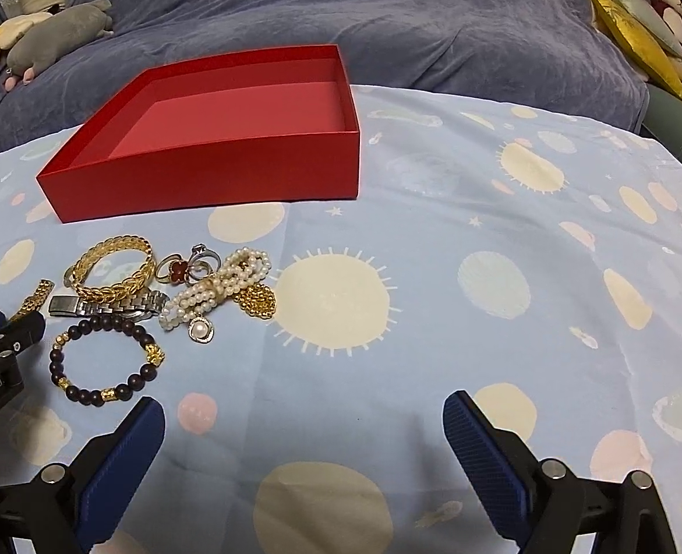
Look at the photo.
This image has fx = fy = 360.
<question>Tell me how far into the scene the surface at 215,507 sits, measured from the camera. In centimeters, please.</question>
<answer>11.4 centimeters</answer>
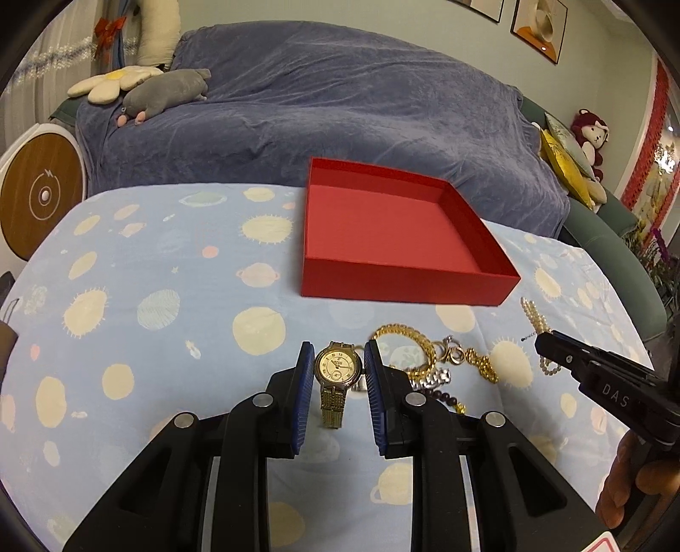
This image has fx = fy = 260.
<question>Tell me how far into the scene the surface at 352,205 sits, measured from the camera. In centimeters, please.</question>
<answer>37.7 centimeters</answer>
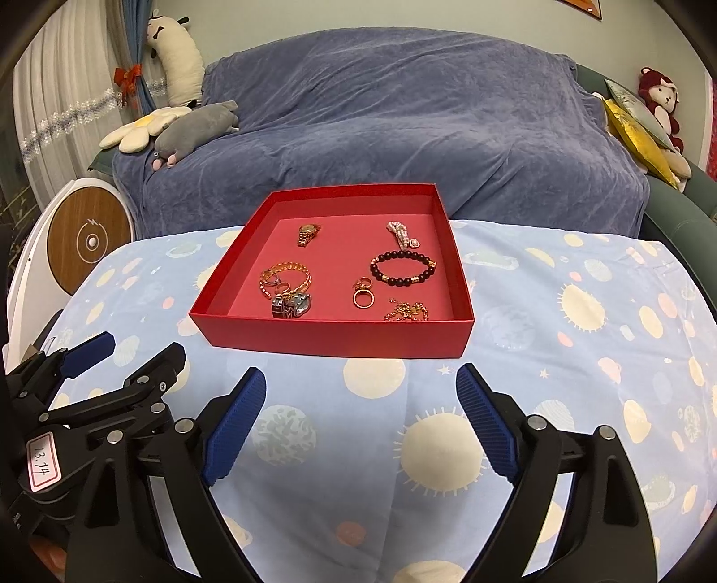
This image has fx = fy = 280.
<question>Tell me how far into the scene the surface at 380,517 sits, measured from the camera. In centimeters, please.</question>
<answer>13.6 centimeters</answer>
